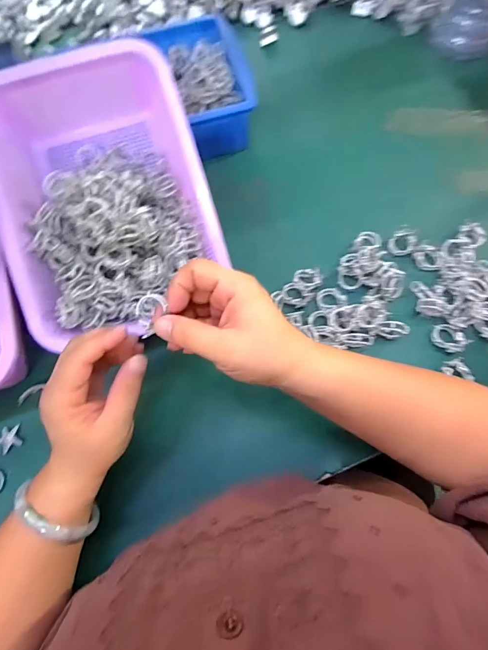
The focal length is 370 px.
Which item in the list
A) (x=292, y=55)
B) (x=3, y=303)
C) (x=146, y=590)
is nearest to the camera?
(x=146, y=590)

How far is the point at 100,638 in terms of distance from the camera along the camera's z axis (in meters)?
0.204

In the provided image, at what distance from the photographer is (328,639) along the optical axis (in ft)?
0.590

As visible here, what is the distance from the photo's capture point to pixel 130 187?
0.342 meters

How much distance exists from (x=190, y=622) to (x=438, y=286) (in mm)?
365

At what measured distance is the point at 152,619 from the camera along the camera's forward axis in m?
0.207

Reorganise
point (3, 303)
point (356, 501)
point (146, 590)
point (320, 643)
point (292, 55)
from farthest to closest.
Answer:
point (292, 55), point (3, 303), point (356, 501), point (146, 590), point (320, 643)

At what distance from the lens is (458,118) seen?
0.473m

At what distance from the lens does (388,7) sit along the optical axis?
21.13 inches

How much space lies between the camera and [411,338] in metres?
0.387

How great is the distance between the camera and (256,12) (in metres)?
0.550

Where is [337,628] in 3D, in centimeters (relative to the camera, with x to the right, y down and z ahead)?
(4.5, 14.6, 18.3)

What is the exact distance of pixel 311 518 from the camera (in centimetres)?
24.4

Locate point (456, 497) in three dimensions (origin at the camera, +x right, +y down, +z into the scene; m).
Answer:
(0.149, 0.120, 0.264)

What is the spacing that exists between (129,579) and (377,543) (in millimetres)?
155

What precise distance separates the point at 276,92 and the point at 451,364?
44.2cm

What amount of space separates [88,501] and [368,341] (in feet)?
0.935

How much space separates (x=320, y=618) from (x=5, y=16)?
0.828 m

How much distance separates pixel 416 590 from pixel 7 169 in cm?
45.9

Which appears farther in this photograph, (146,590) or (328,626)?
(146,590)

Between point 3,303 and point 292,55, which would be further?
point 292,55

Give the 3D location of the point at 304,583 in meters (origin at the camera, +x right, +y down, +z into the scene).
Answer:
(0.033, 0.140, 0.205)

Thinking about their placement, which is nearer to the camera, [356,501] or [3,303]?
[356,501]
